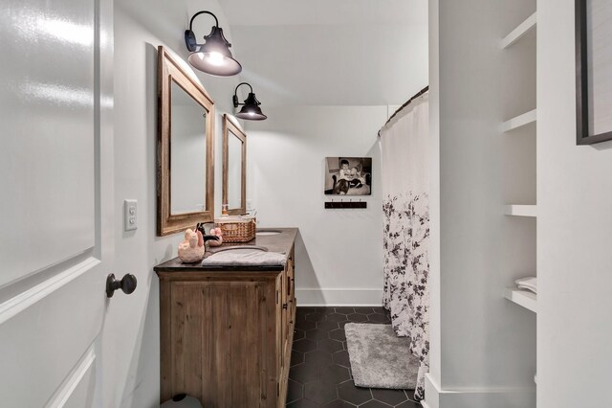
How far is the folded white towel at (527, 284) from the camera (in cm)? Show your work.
Endpoints: (514, 283), (536, 283)
True span ≈ 10.9 cm
Span in the image = 536 - 514 = 22 px
Focal length ≈ 260 px
Depth = focal length * true span / span in the image = 260 * 10.9 / 22 = 128.8 cm
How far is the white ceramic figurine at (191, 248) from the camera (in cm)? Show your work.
Endpoints: (190, 228), (190, 263)
True span ≈ 17.7 cm
Span in the image = 263 - 228 = 35 px
Depth = focal length * true span / span in the image = 260 * 17.7 / 35 = 131.5 cm
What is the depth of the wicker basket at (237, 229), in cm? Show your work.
Endpoints: (214, 225), (256, 225)
True span ≈ 31.0 cm
Span in the image = 256 - 214 = 42 px
Depth = focal length * true span / span in the image = 260 * 31.0 / 42 = 191.9 cm
